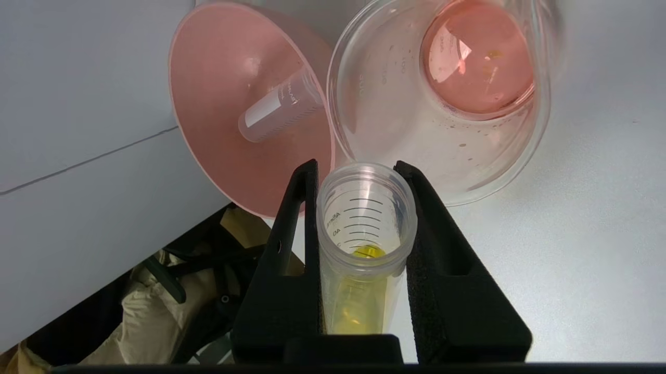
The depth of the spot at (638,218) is 191 mm.
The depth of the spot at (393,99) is 242 mm.
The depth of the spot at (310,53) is 180 mm.
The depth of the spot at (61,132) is 294 mm.
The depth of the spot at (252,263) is 1139 mm.
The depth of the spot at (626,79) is 167 mm.
